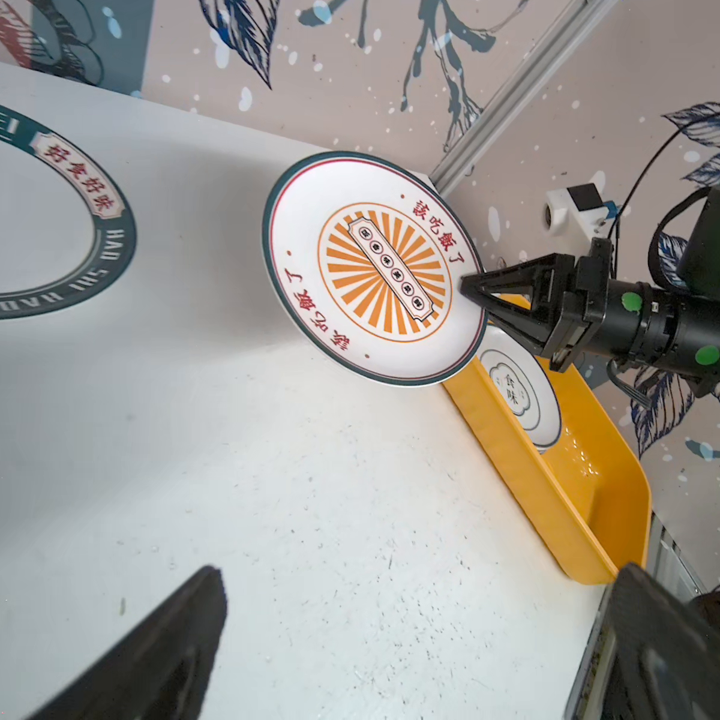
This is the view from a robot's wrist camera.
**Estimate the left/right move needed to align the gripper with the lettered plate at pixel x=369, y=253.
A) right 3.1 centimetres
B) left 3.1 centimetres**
B

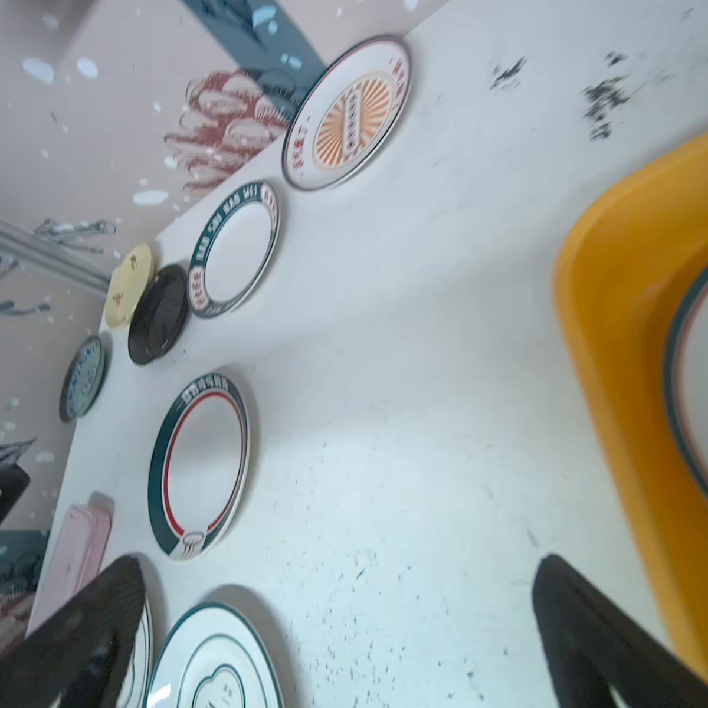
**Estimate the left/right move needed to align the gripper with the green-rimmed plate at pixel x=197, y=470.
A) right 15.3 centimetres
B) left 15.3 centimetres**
B

